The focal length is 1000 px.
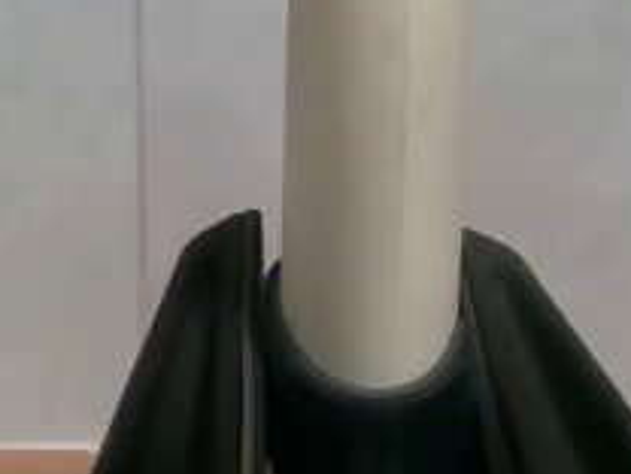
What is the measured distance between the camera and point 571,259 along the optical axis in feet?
2.279

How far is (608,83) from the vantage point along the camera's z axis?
2.094ft

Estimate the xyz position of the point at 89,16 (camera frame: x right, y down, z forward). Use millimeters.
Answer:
(-131, -128, 576)

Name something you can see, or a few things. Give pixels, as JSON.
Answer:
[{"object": "cream utensil", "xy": [377, 19]}]

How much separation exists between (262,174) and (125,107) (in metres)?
0.096

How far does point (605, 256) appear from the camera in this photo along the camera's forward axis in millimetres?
698

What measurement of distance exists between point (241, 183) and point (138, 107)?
81 millimetres

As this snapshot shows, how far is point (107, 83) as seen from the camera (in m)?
0.595

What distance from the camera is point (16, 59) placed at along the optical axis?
582mm

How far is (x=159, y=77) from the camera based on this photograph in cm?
59.7

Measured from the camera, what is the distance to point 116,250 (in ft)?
2.118

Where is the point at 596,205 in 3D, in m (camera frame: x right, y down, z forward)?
(0.193, -0.021, 0.677)

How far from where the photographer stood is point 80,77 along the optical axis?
1.939ft
